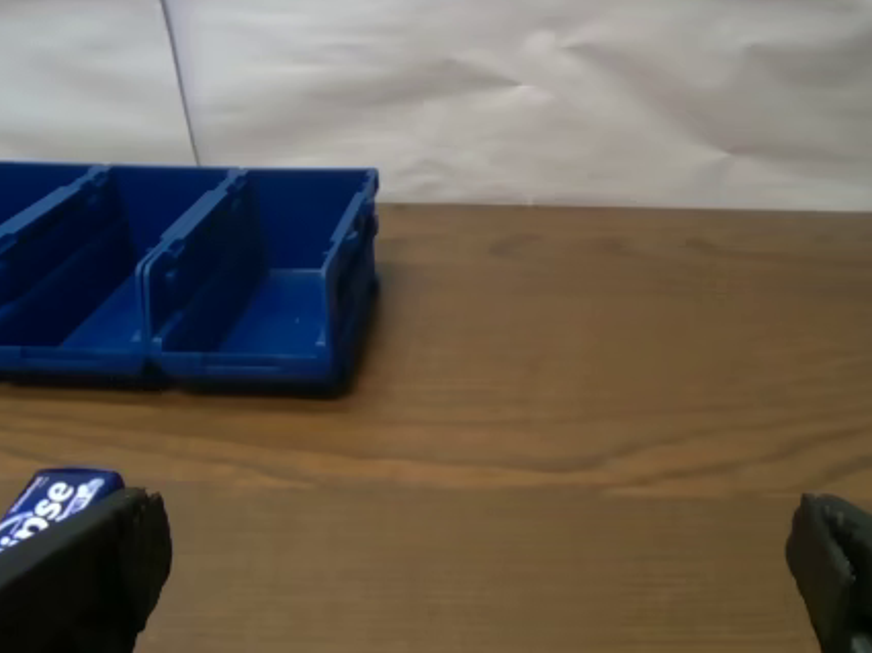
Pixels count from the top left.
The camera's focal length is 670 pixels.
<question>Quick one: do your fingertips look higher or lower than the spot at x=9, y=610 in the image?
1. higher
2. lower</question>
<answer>1</answer>
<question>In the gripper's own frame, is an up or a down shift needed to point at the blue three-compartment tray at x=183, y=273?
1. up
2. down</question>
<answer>2</answer>
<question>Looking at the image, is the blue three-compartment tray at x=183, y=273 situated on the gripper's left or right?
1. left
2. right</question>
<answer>1</answer>
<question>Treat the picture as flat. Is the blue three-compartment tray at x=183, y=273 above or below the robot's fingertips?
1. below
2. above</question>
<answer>2</answer>
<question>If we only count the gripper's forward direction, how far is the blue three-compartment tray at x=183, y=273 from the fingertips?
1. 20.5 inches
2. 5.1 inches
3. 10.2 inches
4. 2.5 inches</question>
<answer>3</answer>
